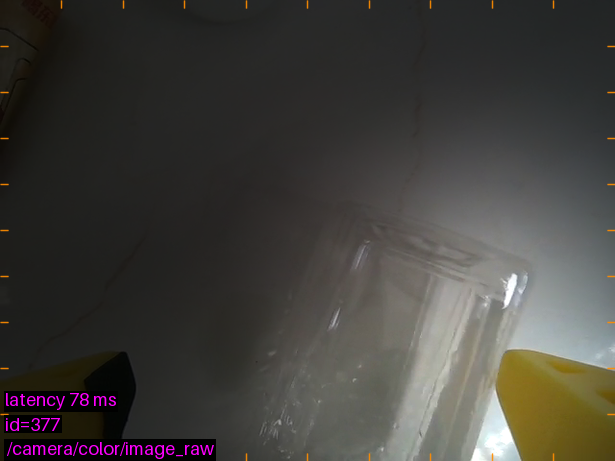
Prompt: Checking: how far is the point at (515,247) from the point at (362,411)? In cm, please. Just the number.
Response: 8.7

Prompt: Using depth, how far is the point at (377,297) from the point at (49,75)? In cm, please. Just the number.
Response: 16.2

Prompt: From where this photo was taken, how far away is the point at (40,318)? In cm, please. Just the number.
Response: 15.1

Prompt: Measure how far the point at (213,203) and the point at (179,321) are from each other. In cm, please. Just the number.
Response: 4.9

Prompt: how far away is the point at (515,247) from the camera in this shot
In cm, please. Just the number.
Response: 14.7

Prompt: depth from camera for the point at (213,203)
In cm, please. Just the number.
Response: 15.1

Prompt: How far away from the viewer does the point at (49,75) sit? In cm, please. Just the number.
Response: 15.5

